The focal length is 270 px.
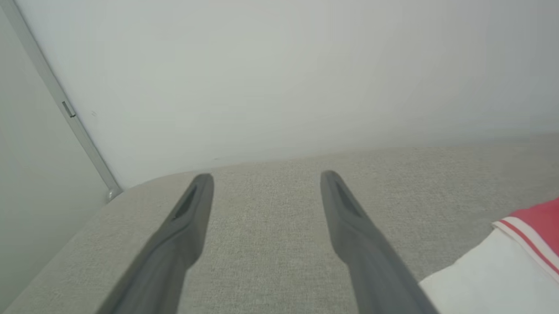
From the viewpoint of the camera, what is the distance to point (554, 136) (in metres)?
0.338

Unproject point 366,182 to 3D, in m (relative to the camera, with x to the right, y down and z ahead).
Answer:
(0.101, 0.030, 0.317)

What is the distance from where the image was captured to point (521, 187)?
260 millimetres

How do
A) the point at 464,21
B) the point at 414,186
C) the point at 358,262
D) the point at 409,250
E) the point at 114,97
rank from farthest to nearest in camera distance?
1. the point at 114,97
2. the point at 464,21
3. the point at 414,186
4. the point at 409,250
5. the point at 358,262

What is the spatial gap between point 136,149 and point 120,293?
2.109 ft

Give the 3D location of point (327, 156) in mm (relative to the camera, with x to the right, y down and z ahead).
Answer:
(71, -1, 399)

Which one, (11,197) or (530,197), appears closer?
(530,197)

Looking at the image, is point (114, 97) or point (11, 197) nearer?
point (11, 197)

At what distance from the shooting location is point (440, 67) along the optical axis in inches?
18.73

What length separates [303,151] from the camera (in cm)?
58.5

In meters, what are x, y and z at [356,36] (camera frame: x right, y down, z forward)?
(0.133, -0.208, 0.467)

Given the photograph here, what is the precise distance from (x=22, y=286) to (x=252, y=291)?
0.486 meters

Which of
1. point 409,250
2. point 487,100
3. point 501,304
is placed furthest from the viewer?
point 487,100

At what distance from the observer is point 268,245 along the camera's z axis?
0.257 m

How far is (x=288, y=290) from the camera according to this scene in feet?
0.693

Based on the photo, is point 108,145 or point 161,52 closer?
point 161,52

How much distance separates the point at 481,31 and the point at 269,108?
39.0cm

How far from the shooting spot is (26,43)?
48.9cm

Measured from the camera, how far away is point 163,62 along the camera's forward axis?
52.1cm

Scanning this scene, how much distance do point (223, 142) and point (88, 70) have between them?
306mm

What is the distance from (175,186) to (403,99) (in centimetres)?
43.3

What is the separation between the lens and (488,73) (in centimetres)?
47.2

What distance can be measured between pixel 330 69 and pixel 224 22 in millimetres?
204
